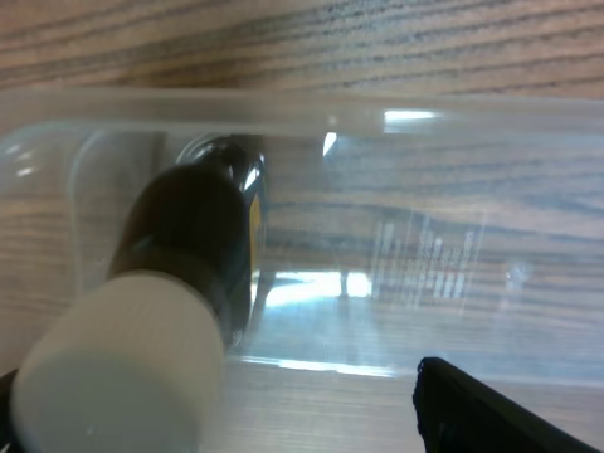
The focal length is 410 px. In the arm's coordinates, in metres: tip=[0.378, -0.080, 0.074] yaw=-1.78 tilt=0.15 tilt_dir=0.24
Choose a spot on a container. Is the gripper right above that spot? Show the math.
Container: pixel (453, 251)
Going straight down, the gripper lands at: (255, 248)
Gap right in the image: about 0.080 m
Gap up in the image: about 0.002 m
Image right, in the arm's axes = (cos(yaw), sin(yaw)) = (cos(-1.78), sin(-1.78)) = (-0.208, -0.978)
Image up, in the arm's axes = (-sin(yaw), cos(yaw)) = (0.978, -0.208)
Move = gap right * image right + gap up * image up = 0.080 * (-0.208, -0.978) + 0.002 * (0.978, -0.208) = (-0.015, -0.079) m
Goal = tip + move = (0.378, -0.080) + (-0.015, -0.079) = (0.363, -0.159) m
Length of the move = sqrt((-0.015)^2 + (-0.079)^2) = 0.080 m
Lined up (within 0.02 m)? 0.080 >= 0.02, so no
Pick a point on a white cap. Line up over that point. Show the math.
White cap: pixel (121, 375)
Going straight down, the gripper lands at: (255, 248)
Gap right in the image: about -0.014 m
Gap up in the image: about 0.024 m (as if seen from straight overhead; perspective puts the point's pixel below the landing spot)
Image right, in the arm's axes = (cos(yaw), sin(yaw)) = (cos(-1.78), sin(-1.78)) = (-0.208, -0.978)
Image up, in the arm's axes = (-sin(yaw), cos(yaw)) = (0.978, -0.208)
Move = gap right * image right + gap up * image up = -0.014 * (-0.208, -0.978) + 0.024 * (0.978, -0.208) = (0.026, 0.009) m
Goal = tip + move = (0.378, -0.080) + (0.026, 0.009) = (0.404, -0.071) m
Length of the move = sqrt(0.026^2 + 0.009^2) = 0.028 m
Already lined up (within 0.02 m)? 0.028 >= 0.02, so no
